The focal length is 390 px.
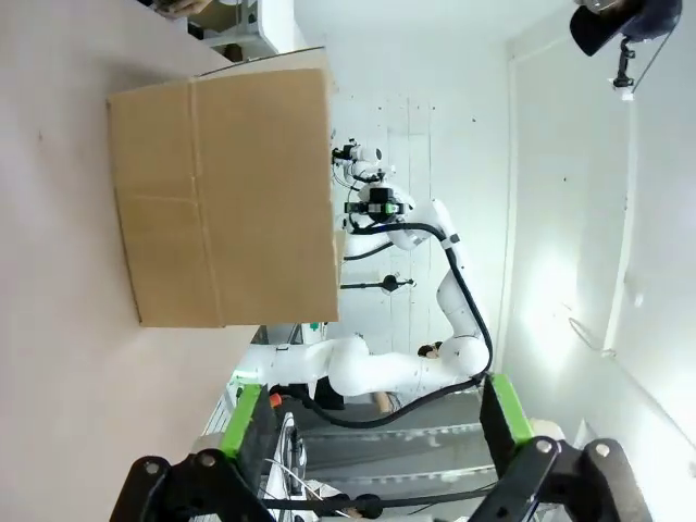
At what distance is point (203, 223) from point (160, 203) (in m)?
0.051

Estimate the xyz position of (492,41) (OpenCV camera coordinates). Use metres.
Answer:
(1.223, -1.920, 2.834)

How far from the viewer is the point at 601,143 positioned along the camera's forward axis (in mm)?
1889

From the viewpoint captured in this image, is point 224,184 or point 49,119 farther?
point 224,184

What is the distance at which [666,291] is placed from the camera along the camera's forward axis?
146.7 centimetres

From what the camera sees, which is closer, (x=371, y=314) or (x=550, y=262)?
(x=550, y=262)

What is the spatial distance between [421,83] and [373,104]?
1.472ft

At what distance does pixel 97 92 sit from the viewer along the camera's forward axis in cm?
30.5

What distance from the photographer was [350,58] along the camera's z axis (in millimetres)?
2989

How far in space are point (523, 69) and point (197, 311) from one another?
323.5 centimetres

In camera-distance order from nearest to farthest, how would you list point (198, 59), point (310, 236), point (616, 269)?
point (310, 236) → point (198, 59) → point (616, 269)

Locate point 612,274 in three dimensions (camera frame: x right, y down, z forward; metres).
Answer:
(1.520, 0.044, 1.920)

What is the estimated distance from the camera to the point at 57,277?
0.263m

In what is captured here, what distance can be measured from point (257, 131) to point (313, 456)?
3550 mm

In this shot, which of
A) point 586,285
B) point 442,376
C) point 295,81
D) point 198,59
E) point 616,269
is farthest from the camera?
point 586,285

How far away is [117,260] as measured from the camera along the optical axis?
0.358m

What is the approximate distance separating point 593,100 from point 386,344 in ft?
9.449

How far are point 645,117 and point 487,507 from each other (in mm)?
2163

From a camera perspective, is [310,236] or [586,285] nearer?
[310,236]

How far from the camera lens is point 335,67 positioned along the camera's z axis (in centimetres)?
302.8

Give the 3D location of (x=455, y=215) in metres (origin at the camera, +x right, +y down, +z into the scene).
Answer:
(0.948, -0.455, 3.411)

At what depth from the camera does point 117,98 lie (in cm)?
32.1

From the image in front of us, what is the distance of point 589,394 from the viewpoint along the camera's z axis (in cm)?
215.1
